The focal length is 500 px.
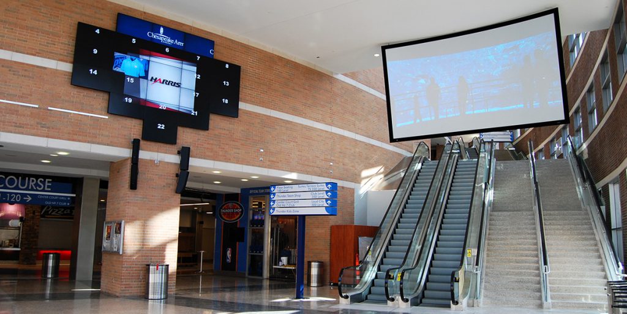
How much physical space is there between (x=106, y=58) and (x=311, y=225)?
25.9ft

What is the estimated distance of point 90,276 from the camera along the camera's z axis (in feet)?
51.4

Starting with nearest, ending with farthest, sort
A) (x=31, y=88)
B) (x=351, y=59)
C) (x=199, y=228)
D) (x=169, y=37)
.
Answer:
(x=31, y=88), (x=169, y=37), (x=351, y=59), (x=199, y=228)

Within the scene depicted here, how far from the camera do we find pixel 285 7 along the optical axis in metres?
12.0

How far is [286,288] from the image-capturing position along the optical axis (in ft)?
45.3

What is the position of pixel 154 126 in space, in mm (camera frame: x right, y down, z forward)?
(-3700, -706, 11570)

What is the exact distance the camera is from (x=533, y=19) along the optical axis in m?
12.3

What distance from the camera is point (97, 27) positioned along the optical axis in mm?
10898

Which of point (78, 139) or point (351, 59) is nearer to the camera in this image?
point (78, 139)

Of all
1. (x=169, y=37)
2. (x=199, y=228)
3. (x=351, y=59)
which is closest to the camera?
(x=169, y=37)

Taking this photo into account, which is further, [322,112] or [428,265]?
[322,112]

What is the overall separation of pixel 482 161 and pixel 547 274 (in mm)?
5741

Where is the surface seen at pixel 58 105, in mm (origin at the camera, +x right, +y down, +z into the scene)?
(-5217, -1046, 10164)

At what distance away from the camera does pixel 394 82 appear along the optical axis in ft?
47.9

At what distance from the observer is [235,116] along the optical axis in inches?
519

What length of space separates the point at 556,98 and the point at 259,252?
1089 cm

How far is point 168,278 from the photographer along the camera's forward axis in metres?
11.1

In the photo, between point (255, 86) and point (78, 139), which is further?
point (255, 86)

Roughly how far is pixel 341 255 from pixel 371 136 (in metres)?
5.18

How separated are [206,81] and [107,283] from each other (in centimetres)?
537

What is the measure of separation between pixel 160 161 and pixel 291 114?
180 inches

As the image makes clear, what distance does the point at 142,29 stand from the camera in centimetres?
1165

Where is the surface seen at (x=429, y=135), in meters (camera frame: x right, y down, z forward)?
(3.26, -0.61, 13.95)
